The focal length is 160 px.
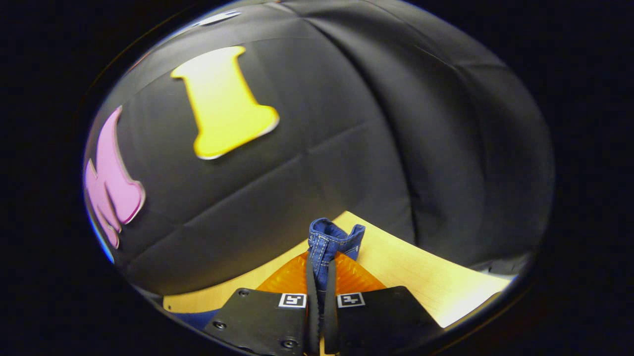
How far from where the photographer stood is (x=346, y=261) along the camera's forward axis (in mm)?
107

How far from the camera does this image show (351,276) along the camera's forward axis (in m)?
0.083

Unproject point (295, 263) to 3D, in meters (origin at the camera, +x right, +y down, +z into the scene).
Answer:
(-0.017, 0.072, 0.108)

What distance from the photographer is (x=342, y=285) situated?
0.075 metres

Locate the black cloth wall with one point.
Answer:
(376, 149)

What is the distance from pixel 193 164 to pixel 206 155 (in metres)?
0.035

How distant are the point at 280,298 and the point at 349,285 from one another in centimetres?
4.1

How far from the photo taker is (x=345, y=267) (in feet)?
0.321

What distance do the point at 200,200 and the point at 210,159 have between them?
0.096m

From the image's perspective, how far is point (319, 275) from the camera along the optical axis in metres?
0.095

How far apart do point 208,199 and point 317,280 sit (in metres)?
0.277

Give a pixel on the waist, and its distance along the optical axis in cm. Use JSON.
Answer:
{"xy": [330, 240], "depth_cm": 12.1}

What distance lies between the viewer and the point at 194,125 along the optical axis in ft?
0.701

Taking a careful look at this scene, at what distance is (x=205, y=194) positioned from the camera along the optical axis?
25.3 cm

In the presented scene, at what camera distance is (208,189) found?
25.4 centimetres

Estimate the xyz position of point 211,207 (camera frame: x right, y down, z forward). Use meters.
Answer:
(-0.214, 0.059, 0.264)

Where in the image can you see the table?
(436, 287)
